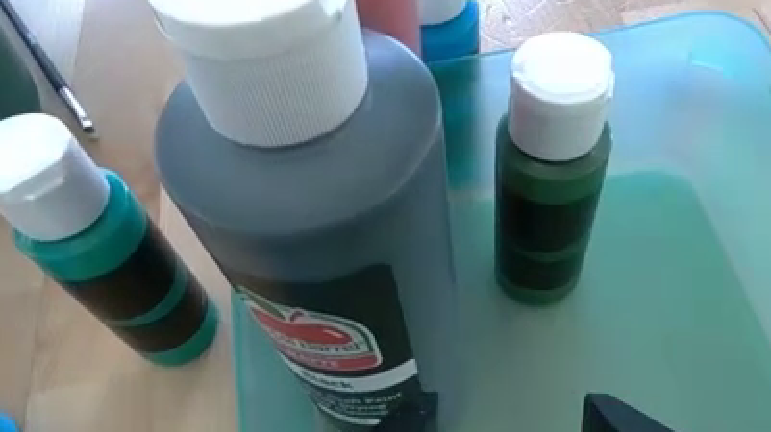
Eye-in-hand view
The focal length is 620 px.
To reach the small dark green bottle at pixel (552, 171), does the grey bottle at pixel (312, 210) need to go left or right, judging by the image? right
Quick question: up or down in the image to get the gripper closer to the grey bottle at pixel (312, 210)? up
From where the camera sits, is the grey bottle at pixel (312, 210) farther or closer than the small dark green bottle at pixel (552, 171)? closer
